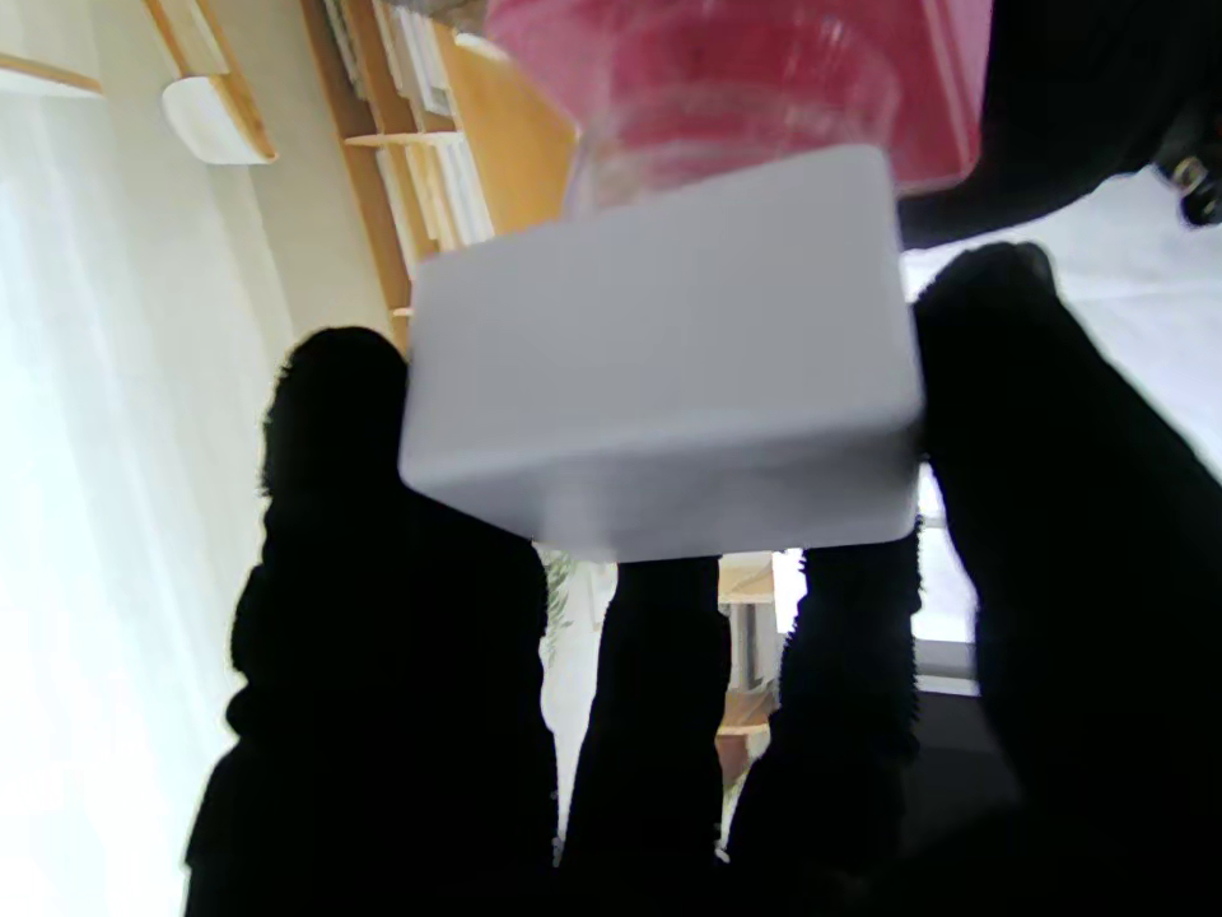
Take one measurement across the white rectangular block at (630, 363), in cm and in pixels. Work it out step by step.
True size ≈ 5.8 cm
Endpoints: (411, 382), (913, 340)
Size in the image = √((913 - 411)² + (382 - 340)²) = 504 px
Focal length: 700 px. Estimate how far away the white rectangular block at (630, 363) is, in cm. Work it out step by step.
Depth = focal length · true size / size in the image = 700 · 5.8 / 504 = 8.1 cm
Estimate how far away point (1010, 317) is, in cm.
7.1
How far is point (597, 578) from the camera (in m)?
0.58
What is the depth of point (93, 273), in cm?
31.3
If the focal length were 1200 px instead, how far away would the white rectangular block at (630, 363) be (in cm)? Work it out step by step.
Depth = focal length · true size / size in the image = 1200 · 5.8 / 504 = 13.8 cm
